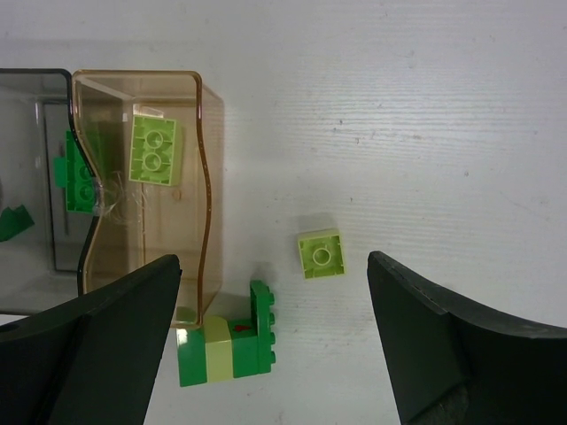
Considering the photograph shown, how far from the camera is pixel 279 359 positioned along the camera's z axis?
11.56 inches

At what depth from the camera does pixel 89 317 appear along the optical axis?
83mm

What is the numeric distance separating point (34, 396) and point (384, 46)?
10.60 inches

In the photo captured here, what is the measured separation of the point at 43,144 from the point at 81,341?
0.266 meters

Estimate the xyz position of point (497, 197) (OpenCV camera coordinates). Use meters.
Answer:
(0.159, -0.013, 0.259)

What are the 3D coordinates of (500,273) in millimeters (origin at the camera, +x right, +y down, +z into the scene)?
(166, 45, 268)

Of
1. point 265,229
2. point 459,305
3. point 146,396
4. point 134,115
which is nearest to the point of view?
point 459,305

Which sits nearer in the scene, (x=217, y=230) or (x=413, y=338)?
(x=413, y=338)

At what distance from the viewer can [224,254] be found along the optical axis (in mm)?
283

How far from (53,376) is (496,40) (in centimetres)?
30.4

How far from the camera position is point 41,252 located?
0.972 ft

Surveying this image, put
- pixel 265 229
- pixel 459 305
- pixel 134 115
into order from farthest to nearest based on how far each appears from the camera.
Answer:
1. pixel 265 229
2. pixel 134 115
3. pixel 459 305

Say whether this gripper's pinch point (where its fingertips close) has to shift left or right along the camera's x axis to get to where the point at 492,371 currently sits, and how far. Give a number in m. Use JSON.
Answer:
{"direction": "right", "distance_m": 0.041}

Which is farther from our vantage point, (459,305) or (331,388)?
(331,388)

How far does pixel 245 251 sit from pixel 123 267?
97mm

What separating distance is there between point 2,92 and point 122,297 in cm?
28.0

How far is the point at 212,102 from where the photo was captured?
10.30 inches

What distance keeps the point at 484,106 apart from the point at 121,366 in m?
0.272

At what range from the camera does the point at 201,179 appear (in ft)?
0.904

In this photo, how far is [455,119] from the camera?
0.832 feet

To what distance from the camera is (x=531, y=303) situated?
26.9 centimetres

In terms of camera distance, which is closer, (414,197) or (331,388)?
(414,197)

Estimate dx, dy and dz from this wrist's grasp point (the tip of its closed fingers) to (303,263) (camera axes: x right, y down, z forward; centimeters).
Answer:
(1.9, 1.6, 10.9)

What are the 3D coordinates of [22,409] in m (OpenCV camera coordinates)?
(-0.048, 0.036, 0.064)

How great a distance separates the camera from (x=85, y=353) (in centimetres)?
8.0

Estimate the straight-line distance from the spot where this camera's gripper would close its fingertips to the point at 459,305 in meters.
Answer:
0.079

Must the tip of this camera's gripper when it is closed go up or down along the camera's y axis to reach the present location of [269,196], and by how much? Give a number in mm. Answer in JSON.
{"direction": "up", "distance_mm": 34}
